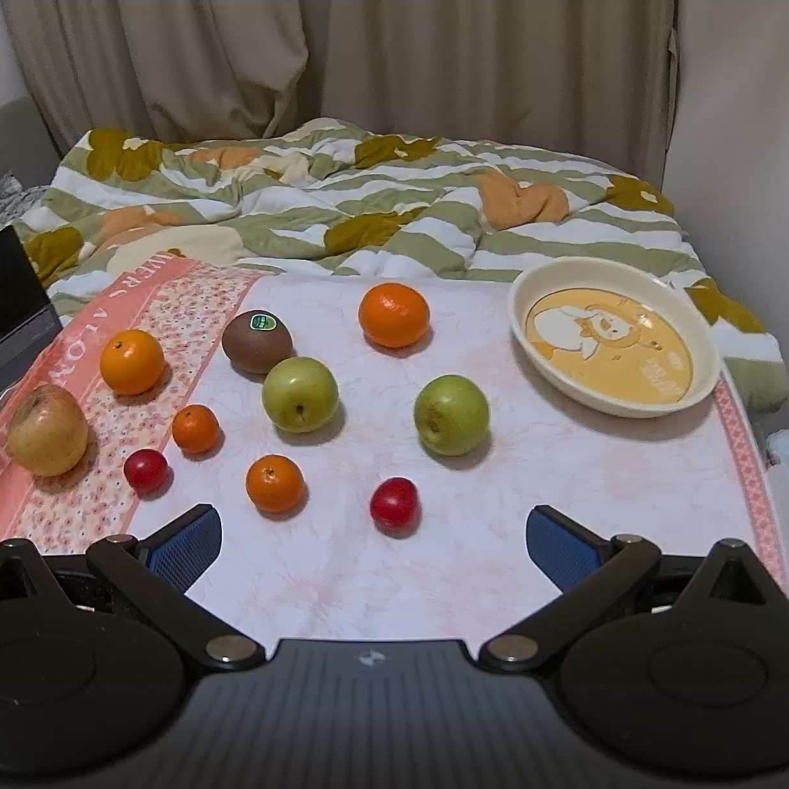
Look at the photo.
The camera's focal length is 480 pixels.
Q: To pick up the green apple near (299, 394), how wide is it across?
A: 2.1 inches
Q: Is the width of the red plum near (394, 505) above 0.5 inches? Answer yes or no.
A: yes
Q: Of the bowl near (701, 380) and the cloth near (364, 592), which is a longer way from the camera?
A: the bowl
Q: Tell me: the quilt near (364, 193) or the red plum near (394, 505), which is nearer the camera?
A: the red plum
